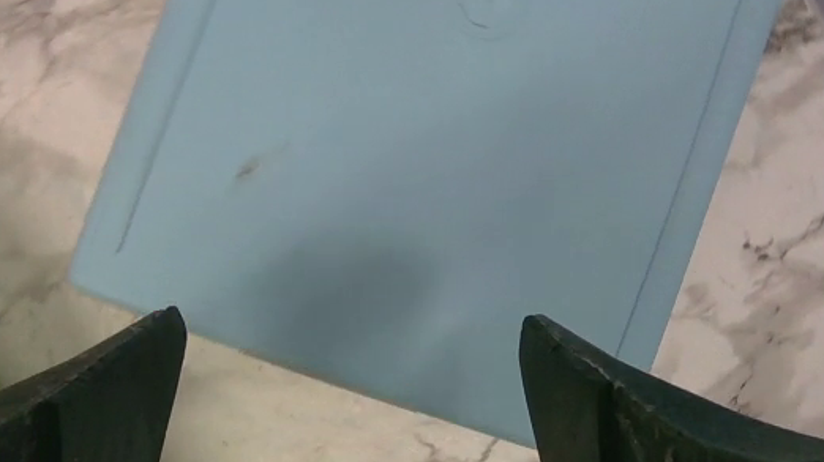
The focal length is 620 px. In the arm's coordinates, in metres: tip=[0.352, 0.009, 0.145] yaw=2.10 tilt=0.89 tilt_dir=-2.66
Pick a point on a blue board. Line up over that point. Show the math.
Blue board: pixel (439, 98)
Where the gripper would land: (347, 317)
Gap right in the picture ≈ 0.031 m
Gap up in the picture ≈ 0.070 m
Picture right, in the arm's axes = (cos(yaw), sin(yaw)) = (cos(2.10), sin(2.10)) = (-0.505, 0.863)
Picture up, in the arm's axes = (-sin(yaw), cos(yaw)) = (-0.863, -0.505)
Move = gap right · picture right + gap up · picture up = 0.031 · (-0.505, 0.863) + 0.070 · (-0.863, -0.505) = (-0.076, -0.009) m
Target = tip + move = (0.352, 0.009) + (-0.076, -0.009) = (0.276, 0.000) m
Distance to move = √((-0.076)² + (-0.009)²) = 0.077 m
Lined up before the move (within 0.02 m)? 0.077 ≥ 0.02, so no
